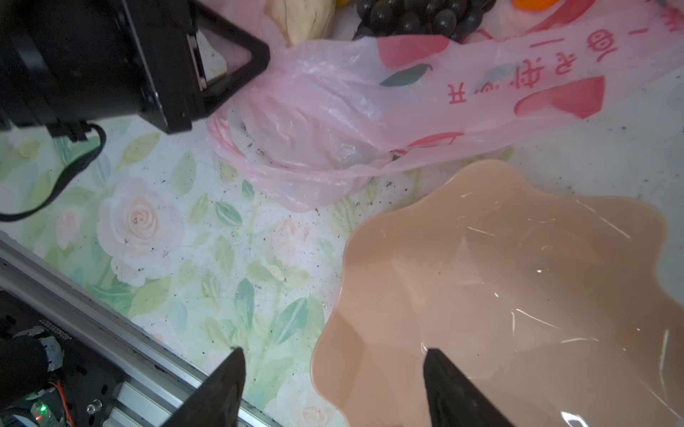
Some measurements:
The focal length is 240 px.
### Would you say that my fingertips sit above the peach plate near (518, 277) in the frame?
No

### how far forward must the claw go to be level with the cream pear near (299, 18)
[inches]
7.6 in

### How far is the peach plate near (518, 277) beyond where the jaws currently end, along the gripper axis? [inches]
4.3 in

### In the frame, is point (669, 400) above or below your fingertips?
Below

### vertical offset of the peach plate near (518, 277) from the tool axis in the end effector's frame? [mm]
Down: 47 mm

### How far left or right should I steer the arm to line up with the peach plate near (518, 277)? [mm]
Right: 167 mm

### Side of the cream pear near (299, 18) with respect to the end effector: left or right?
Left

